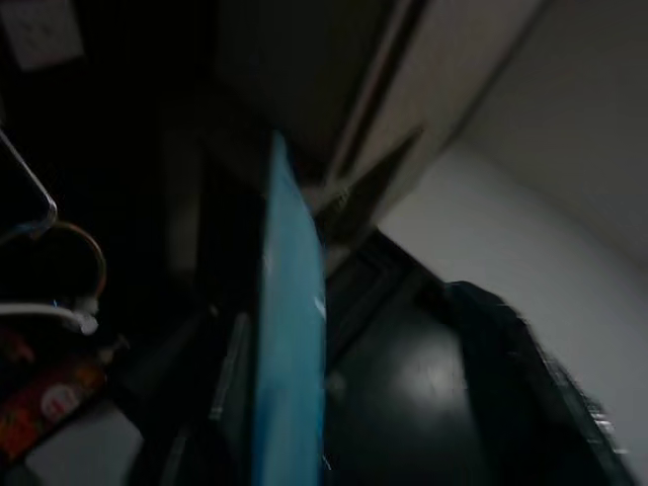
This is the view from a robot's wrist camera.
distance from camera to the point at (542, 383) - 0.07m
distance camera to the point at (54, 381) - 0.81m
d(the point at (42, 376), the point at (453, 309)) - 0.96m
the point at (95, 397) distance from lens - 0.85m
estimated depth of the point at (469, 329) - 0.09m
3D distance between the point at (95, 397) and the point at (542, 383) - 0.99m
